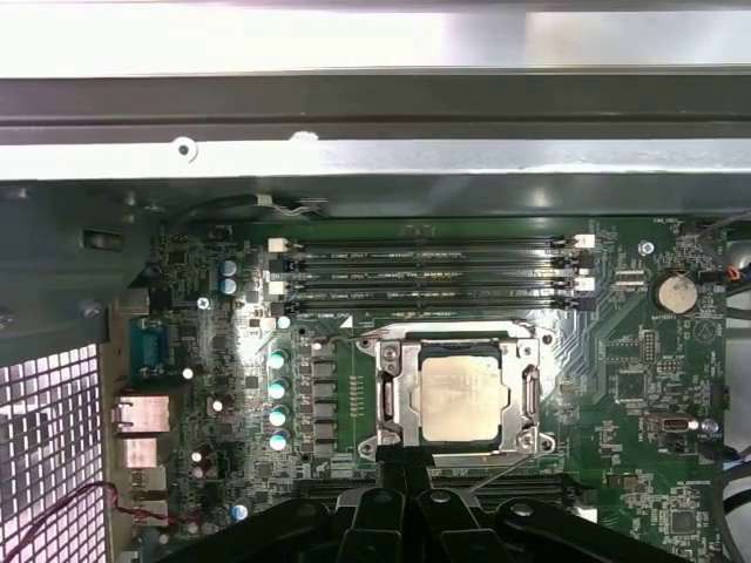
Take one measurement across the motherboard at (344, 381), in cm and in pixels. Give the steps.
Actual span ≈ 31.1 cm
Endpoints: (130, 377), (726, 390)
Span in the image = √((726 − 130)² + (390 − 377)²) = 596 px
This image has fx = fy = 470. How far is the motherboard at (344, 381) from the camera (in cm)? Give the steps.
Depth = focal length × actual span / span in the image = 470 × 31.1 / 596 = 24.5 cm
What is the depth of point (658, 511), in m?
0.25
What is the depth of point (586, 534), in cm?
9.9
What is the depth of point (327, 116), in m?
0.09
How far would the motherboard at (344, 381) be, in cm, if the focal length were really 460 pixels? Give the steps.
Depth = focal length × actual span / span in the image = 460 × 31.1 / 596 = 24.0 cm
